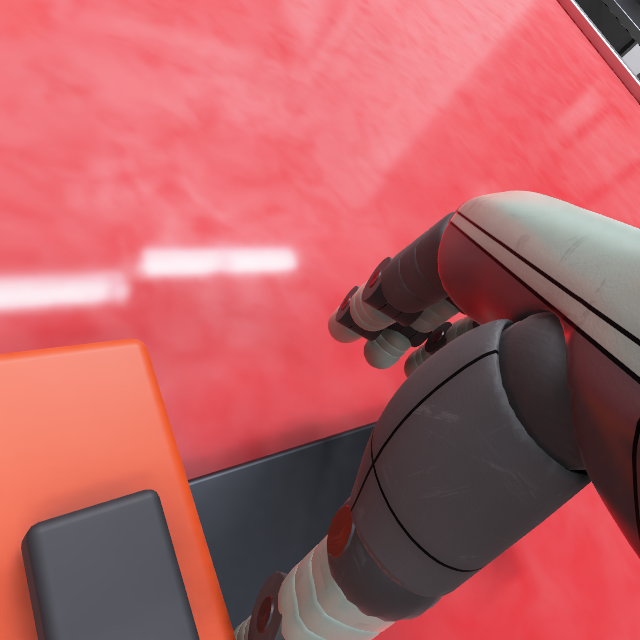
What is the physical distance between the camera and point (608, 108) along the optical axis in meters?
1.031

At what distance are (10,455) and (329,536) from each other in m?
0.082

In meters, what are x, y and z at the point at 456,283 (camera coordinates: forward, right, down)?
(0.129, 0.034, -0.009)

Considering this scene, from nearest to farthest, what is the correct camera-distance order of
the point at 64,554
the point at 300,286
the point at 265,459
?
the point at 64,554, the point at 265,459, the point at 300,286

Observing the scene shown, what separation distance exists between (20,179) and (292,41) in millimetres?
314

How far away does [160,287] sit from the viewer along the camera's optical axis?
0.268 m

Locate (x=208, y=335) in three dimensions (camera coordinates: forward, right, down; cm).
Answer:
(26.9, -5.8, 0.8)

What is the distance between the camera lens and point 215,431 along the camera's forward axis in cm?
24.4

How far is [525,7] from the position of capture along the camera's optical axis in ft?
3.606

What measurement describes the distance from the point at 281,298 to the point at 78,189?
0.123 m

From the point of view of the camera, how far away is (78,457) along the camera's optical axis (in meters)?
0.138

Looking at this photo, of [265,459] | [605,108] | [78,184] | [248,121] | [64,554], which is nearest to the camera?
[64,554]

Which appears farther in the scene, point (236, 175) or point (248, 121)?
point (248, 121)

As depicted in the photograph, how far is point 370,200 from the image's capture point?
0.413m

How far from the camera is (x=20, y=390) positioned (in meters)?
0.139

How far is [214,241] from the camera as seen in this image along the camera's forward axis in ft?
0.998

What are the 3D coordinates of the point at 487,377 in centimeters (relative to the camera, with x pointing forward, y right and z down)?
(8.9, 2.9, 1.0)

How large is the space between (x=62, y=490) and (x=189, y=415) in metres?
0.110

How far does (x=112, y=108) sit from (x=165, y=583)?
28.6cm

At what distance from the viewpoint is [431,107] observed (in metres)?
0.570

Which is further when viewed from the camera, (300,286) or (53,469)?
(300,286)

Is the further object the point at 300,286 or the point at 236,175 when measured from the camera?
the point at 236,175

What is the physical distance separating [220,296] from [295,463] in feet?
0.341
